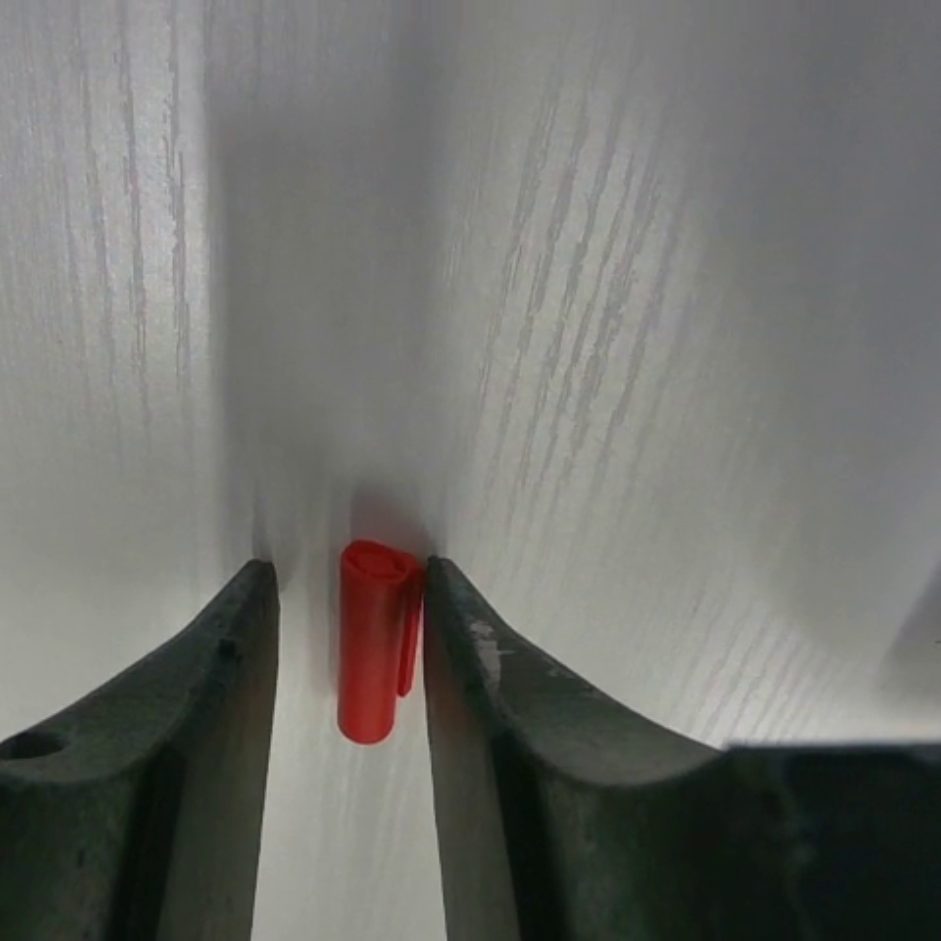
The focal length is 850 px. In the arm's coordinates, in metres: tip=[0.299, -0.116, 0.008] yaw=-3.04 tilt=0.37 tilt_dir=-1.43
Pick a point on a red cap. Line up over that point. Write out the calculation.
Red cap: pixel (383, 579)
Going straight down, the gripper lands at: (347, 578)
Error right in the picture: about 0.006 m
Error up in the picture: about 0.004 m
Picture right, in the arm's axes = (cos(yaw), sin(yaw)) = (cos(-3.04), sin(-3.04)) = (-0.995, -0.101)
Picture up, in the arm's axes = (-sin(yaw), cos(yaw)) = (0.101, -0.995)
Move = error right * picture right + error up * picture up = 0.006 * (-0.995, -0.101) + 0.004 * (0.101, -0.995) = (-0.006, -0.005) m
Goal = tip + move = (0.299, -0.116) + (-0.006, -0.005) = (0.293, -0.121) m
Length of the move = sqrt((-0.006)^2 + (-0.005)^2) = 0.008 m
Already lined up (within 0.02 m)? 0.008 < 0.02, so yes
